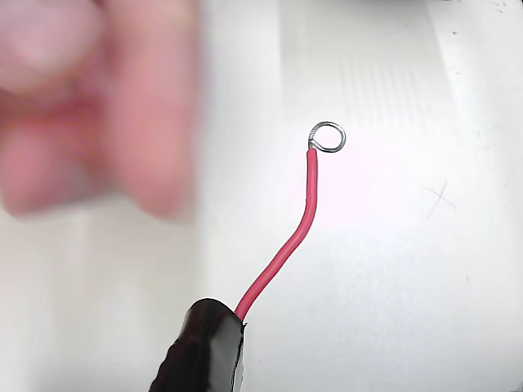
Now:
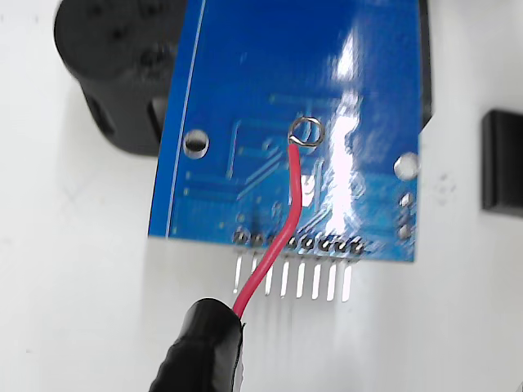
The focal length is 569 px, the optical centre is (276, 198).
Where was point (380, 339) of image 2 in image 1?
[484, 94]
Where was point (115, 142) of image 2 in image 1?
out of view
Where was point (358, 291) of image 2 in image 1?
[458, 63]
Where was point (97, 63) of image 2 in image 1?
out of view
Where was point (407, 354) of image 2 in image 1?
[507, 105]
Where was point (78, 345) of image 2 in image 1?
[230, 117]
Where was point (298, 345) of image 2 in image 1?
[423, 98]
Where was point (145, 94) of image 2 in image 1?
out of view
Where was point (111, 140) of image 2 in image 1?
out of view
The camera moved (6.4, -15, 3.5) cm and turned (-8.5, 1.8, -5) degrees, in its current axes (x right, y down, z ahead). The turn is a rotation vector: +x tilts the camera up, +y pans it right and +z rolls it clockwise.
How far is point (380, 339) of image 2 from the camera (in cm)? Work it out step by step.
Same point in image 1: (484, 94)
Lens distortion: too large to triangulate
Estimated depth ~ 23.9 cm
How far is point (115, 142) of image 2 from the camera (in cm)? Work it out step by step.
Same point in image 1: out of view, so can't triangulate
Estimated depth ~ 25.2 cm
